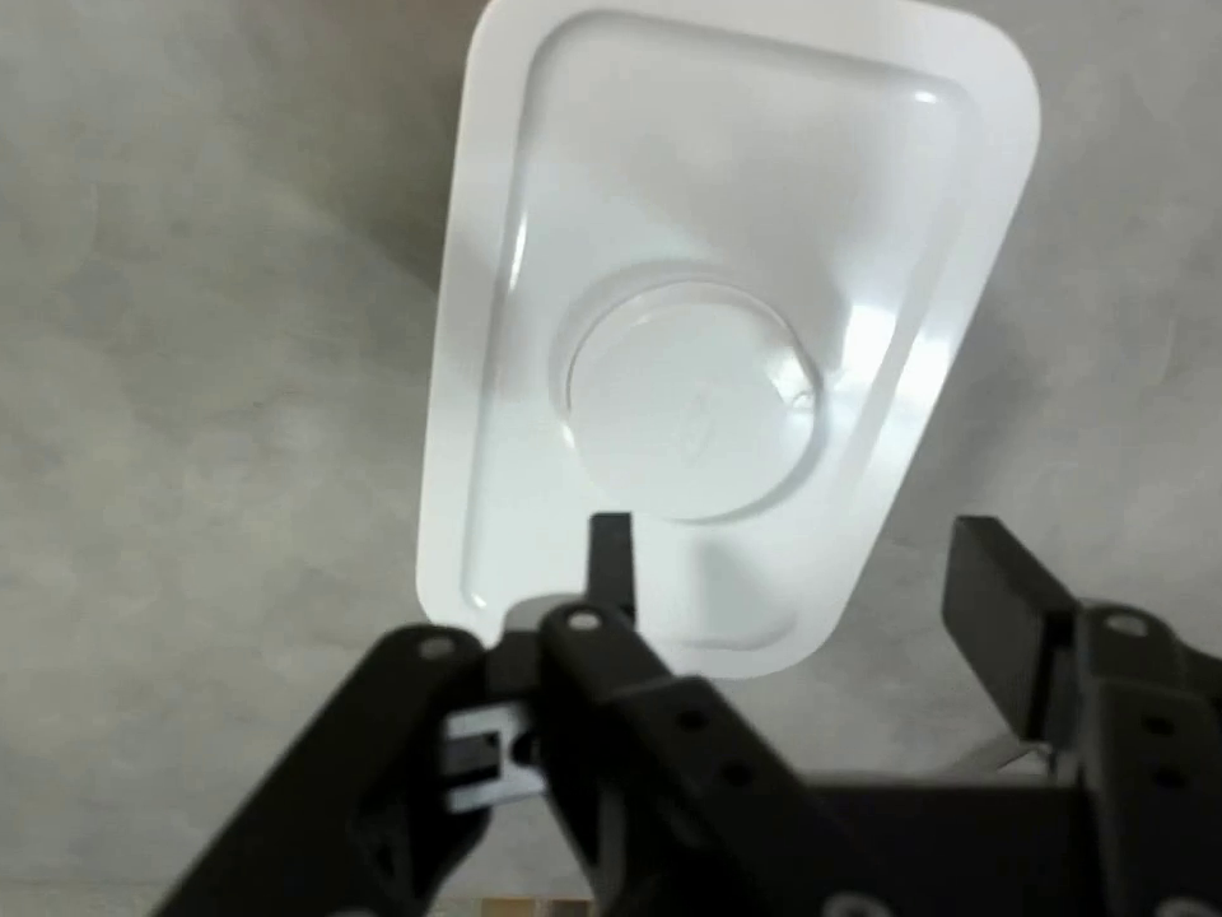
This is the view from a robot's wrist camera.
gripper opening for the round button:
5.0 centimeters.
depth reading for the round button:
19.3 centimeters.
